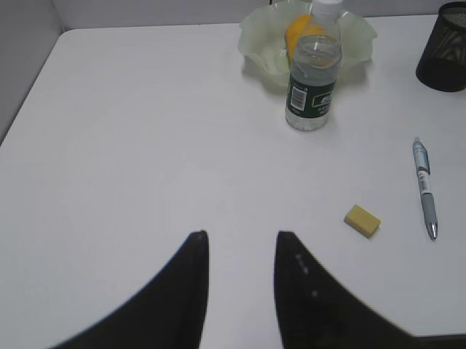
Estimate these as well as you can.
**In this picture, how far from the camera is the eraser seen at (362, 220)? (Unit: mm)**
About 385 mm

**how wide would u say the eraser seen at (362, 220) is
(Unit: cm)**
About 2.3 cm

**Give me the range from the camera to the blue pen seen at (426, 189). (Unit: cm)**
About 41.2 cm

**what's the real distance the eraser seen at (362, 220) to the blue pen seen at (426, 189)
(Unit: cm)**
About 9.2 cm

